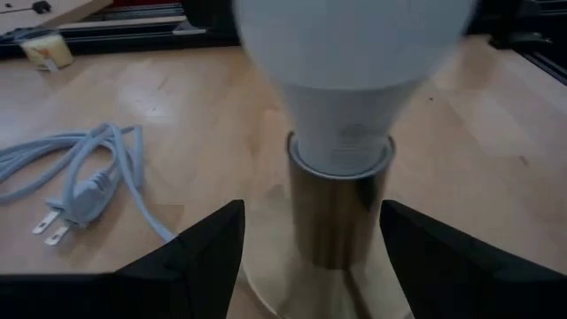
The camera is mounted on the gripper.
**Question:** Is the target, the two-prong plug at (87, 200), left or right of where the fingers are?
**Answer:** left

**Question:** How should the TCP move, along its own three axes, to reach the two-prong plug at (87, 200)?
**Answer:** left by 14.0 cm, down by 3.2 cm and forward by 6.9 cm

